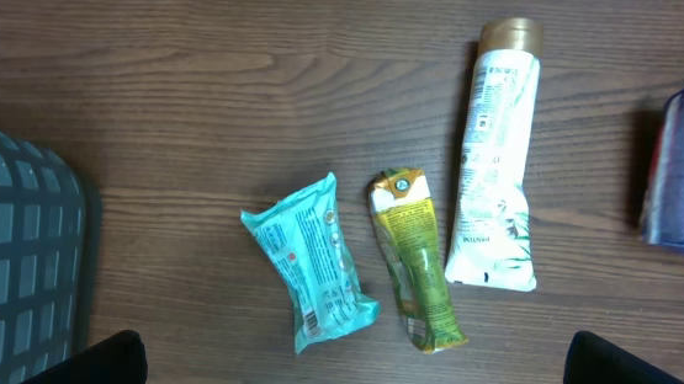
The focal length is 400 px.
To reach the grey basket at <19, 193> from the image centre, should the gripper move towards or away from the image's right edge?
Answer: Away from.
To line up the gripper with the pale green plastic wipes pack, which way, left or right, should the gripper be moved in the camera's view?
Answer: Left.
